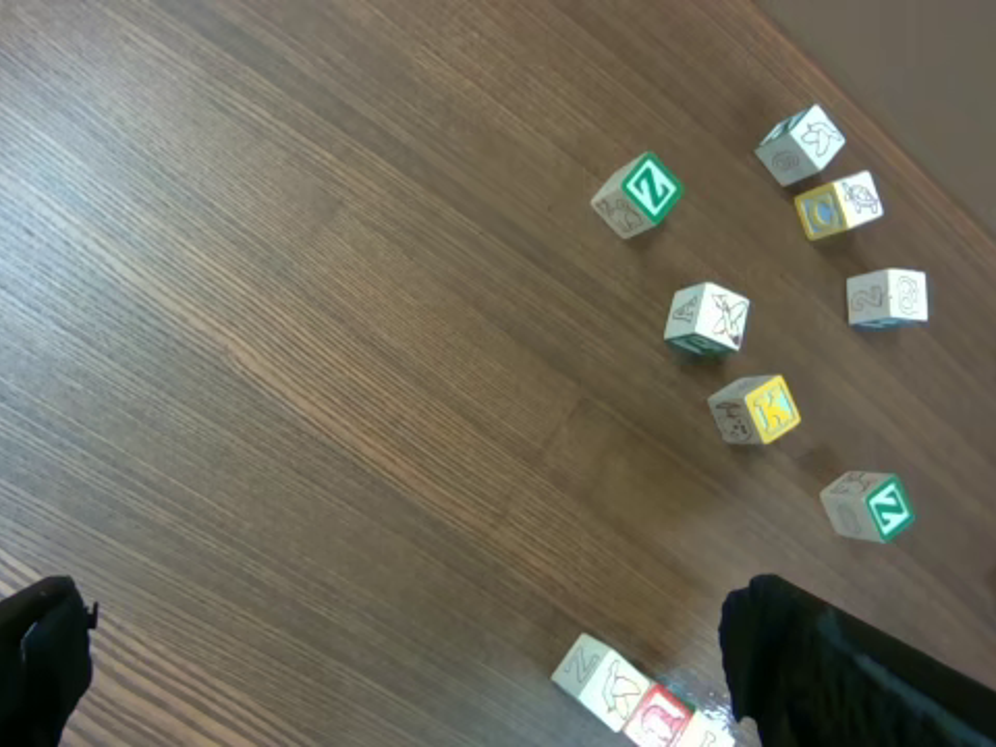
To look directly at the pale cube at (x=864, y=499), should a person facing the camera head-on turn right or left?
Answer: left
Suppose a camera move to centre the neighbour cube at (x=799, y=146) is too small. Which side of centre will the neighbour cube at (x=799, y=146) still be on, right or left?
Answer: right
